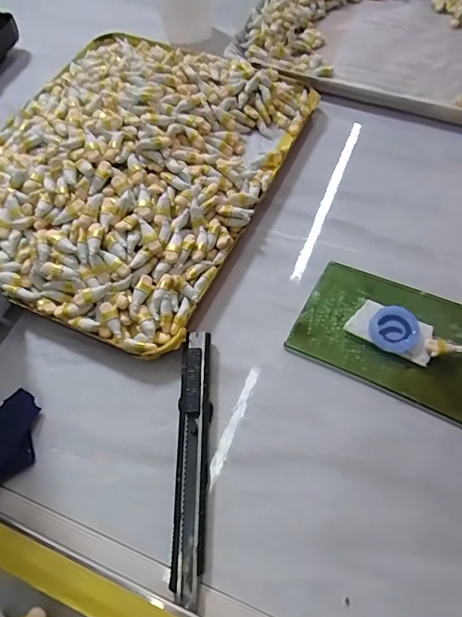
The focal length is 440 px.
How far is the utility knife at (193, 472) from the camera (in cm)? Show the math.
Edges: (200, 332), (184, 609)
True size parallel to the image plane ≈ 13.8 cm
Size in pixels = √((200 − 184)² + (609 − 332)²) = 277 px
Depth = focal length × true size / size in pixels = 440 × 13.8 / 277 = 21.9 cm
